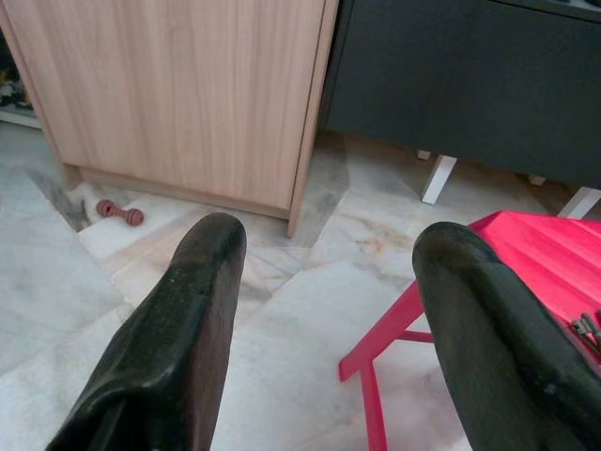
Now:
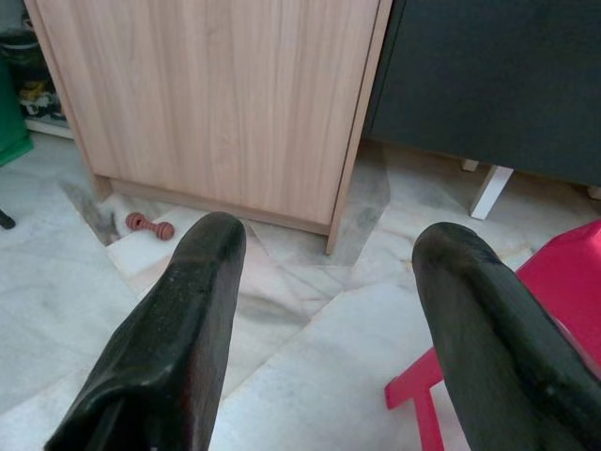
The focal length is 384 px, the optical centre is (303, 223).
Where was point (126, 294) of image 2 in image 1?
[98, 276]
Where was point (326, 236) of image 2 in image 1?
[286, 220]
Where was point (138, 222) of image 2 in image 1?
[108, 209]
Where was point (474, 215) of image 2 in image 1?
[425, 200]
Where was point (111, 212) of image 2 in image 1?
[81, 200]
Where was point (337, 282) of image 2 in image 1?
[297, 261]
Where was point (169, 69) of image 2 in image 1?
[134, 64]
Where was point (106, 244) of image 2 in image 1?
[77, 230]
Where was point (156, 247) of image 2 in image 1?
[126, 233]
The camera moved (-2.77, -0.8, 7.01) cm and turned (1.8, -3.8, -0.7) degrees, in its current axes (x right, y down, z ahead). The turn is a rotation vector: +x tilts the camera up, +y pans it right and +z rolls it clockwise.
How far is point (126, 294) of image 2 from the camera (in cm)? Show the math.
Match in image 1: (98, 276)
Lens distortion: small
With the camera's turn undone = (98, 276) rotated by (-1.8, 3.8, 0.7) degrees = (128, 284)
Parallax in y = 284 − 294 = -10 px
Pixels from centre = 284 − 223 = 61 px
Depth = (focal length × move down − pixels from centre × move ahead) / parallax = (384 × (-0.8) − 61 × 7.01) / (-10) = (-307.2 − 427.61) / (-10) = -734.81 / (-10) = 73.5 cm
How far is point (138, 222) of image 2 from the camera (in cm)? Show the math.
Match in image 1: (108, 209)
Lens distortion: small
With the camera's turn undone = (108, 209) rotated by (-1.8, 3.8, 0.7) degrees = (139, 219)
Parallax in y = 219 − 222 = -3 px, too small to triangulate
Depth by eye ≈ 83.8 cm
